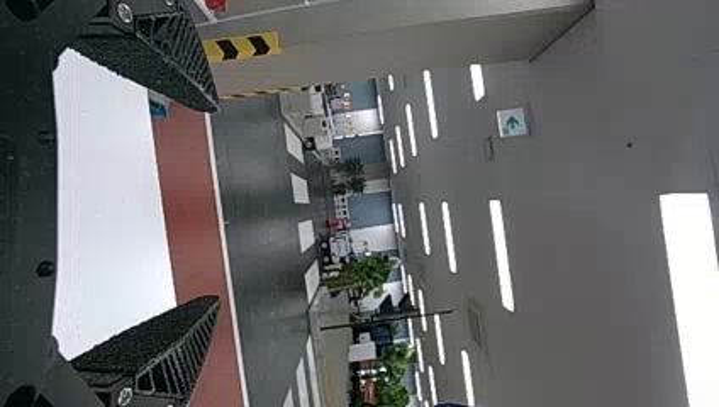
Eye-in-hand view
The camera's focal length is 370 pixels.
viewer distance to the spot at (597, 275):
2.48 m
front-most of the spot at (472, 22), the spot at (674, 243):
the spot at (674, 243)
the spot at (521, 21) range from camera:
2.27 m
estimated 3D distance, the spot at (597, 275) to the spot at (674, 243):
0.73 m
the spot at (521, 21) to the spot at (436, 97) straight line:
3.97 m
